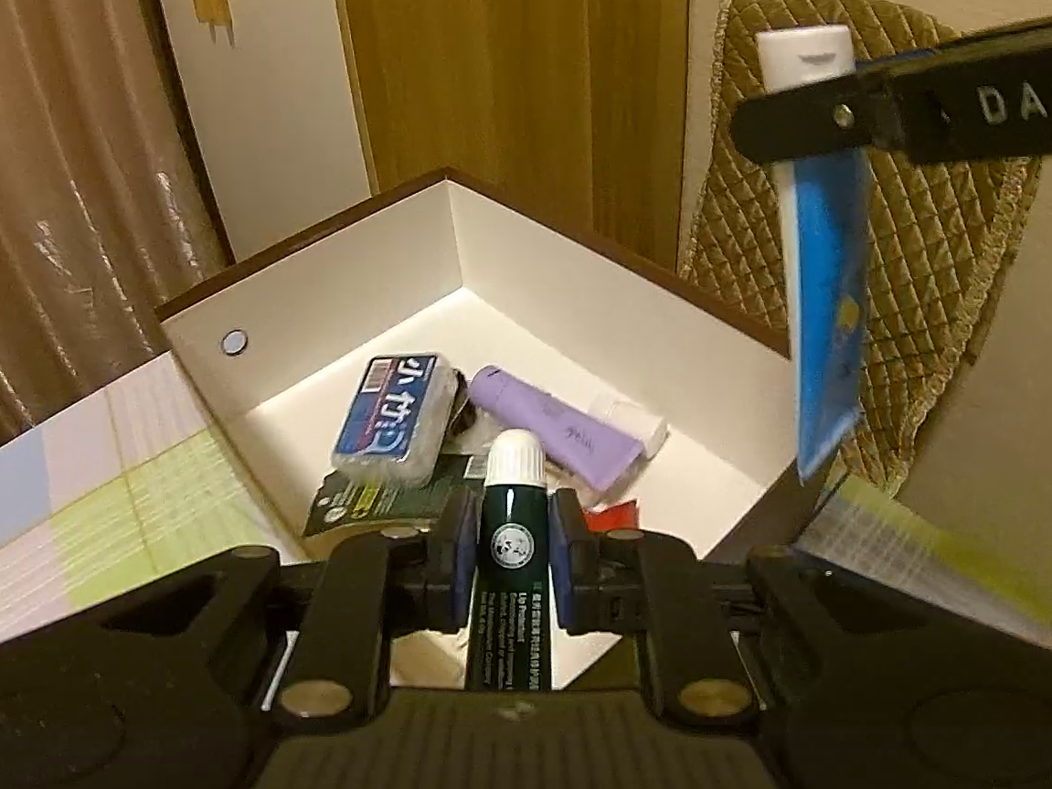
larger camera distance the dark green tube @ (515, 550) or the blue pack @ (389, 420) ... the blue pack
